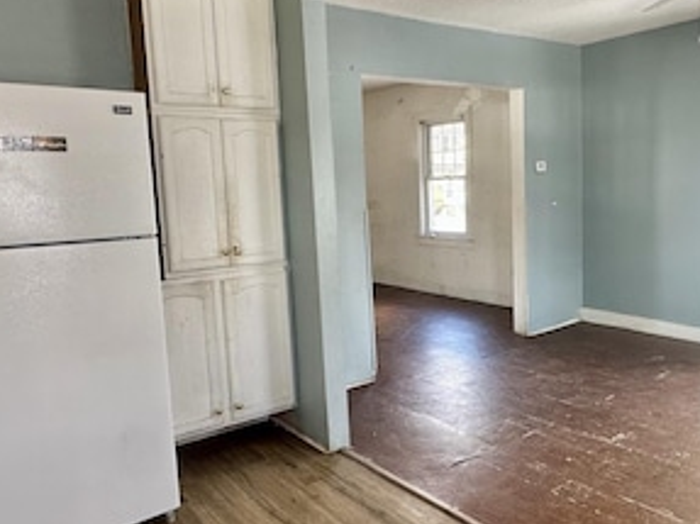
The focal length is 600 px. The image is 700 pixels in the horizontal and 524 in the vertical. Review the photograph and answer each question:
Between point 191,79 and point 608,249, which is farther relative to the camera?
point 608,249

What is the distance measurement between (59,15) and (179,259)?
128 centimetres

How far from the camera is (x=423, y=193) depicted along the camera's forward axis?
287 inches

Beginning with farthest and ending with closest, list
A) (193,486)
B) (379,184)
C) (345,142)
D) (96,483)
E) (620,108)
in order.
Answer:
1. (379,184)
2. (620,108)
3. (345,142)
4. (193,486)
5. (96,483)

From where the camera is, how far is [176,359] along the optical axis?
126 inches

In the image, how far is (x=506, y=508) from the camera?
2.53m

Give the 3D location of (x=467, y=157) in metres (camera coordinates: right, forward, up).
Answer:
(1.38, 6.64, 1.19)

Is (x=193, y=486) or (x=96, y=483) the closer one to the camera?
(x=96, y=483)

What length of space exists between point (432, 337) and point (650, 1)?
3218 millimetres

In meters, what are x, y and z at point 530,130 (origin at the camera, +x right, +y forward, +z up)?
(1.61, 5.04, 1.15)

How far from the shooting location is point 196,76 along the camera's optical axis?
3075mm

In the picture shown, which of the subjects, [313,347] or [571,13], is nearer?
[313,347]

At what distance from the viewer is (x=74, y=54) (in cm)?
316

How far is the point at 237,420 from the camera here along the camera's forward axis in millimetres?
3343

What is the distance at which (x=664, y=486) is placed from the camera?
255 cm

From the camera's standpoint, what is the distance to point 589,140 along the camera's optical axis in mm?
5316

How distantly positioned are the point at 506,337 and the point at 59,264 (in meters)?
3.80

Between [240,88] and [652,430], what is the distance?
2858mm

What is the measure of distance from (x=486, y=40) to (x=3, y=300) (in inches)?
151

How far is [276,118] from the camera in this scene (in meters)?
3.30

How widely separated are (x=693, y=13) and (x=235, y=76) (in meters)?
3.40

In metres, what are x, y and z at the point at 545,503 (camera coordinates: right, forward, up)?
(0.87, 2.53, -1.05)

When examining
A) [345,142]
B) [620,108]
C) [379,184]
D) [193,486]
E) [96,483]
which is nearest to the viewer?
[96,483]
